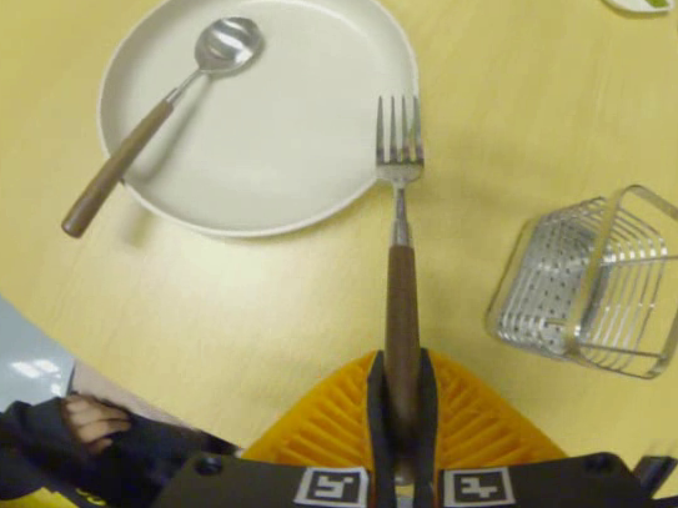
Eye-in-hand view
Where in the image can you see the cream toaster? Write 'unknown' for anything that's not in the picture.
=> unknown
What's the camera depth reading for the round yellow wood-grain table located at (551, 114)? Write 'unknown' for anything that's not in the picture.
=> Somewhere near 27.1 centimeters.
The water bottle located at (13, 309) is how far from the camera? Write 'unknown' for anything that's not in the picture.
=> unknown
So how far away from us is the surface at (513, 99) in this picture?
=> I'd estimate 27.0 centimeters.
